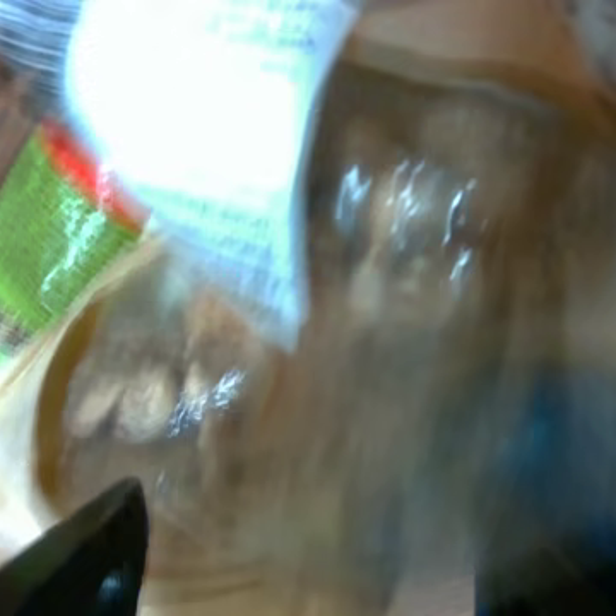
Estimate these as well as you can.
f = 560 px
Move the jaws to point at the green packet at column 7, row 281: how far each way? In m, please.
Answer:
0.081 meters left / 0.016 meters up.
Would a 0.04 meters advance of the TCP along its approach vector fall short of the green packet at column 7, row 281?
Answer:
Yep.
